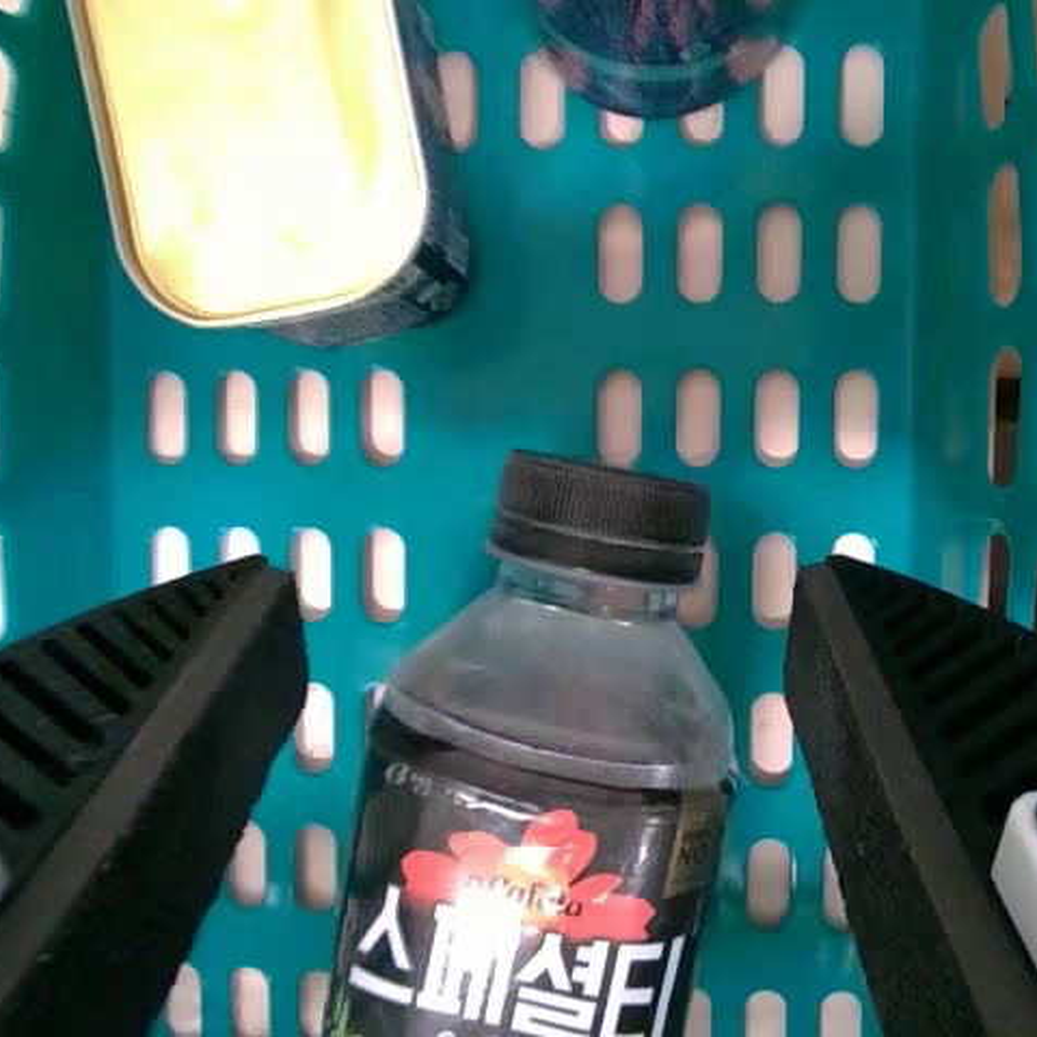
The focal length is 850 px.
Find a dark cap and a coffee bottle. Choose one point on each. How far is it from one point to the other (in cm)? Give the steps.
Dark cap: at (605, 508), depth ≈ 14.2 cm
Coffee bottle: at (564, 681), depth ≈ 14.0 cm
Difference in the image plane ≈ 2.9 cm
Depth difference = 14.2 − 14.0 = 0.2 cm
Distance = √(difference in the image plane² + depth difference²) = √(2.9² + 0.2²) = 2.9 cm
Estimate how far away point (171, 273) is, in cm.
14.8
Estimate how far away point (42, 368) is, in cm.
18.4
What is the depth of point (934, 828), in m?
0.073
